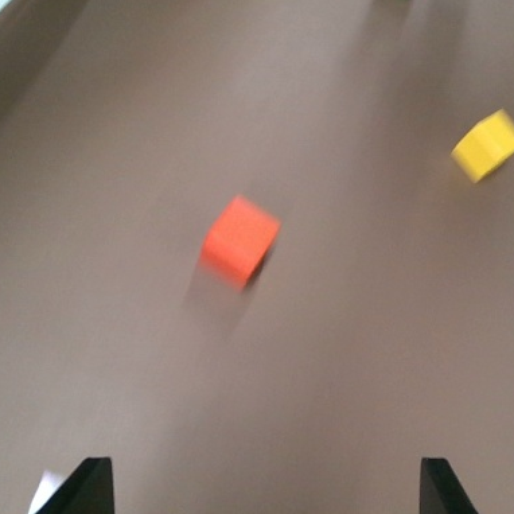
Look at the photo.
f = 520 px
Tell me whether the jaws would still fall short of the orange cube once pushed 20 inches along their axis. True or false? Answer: false
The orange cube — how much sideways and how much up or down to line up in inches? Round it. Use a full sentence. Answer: For the TCP to aim directly at the orange cube, the required in-plane correction is 2 inches to the left and 3 inches up.
